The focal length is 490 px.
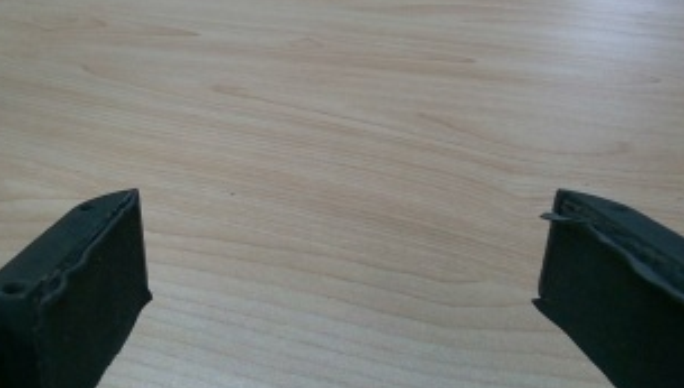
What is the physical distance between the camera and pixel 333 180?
226 millimetres

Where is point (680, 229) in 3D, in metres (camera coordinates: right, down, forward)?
(0.137, 0.014, 0.211)

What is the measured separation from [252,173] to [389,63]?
4.53 inches

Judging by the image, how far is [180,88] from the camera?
0.274m

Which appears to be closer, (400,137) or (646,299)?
(646,299)

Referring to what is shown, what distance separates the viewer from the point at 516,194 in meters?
0.223

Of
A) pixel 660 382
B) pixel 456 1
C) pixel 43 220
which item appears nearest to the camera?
pixel 660 382

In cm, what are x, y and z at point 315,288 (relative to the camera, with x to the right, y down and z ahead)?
(-1.1, 3.6, 18.8)

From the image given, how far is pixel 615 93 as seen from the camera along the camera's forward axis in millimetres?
272

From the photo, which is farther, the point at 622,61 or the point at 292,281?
the point at 622,61

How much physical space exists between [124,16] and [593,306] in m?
0.346

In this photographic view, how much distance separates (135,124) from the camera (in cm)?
25.2

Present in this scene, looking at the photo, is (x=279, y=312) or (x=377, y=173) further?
(x=377, y=173)

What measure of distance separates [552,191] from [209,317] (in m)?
0.156

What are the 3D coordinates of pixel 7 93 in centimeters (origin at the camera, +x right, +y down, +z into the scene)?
(-19.8, -6.0, 27.0)

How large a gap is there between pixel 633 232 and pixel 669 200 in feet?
0.571

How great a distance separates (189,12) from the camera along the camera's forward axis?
0.334 metres

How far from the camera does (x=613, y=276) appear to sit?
0.078 m

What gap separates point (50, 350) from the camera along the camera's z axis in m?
0.062

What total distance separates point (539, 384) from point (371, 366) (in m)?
0.055

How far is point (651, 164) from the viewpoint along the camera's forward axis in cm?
23.6

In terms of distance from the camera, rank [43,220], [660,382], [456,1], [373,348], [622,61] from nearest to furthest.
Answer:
1. [660,382]
2. [373,348]
3. [43,220]
4. [622,61]
5. [456,1]

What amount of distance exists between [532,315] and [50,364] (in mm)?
163
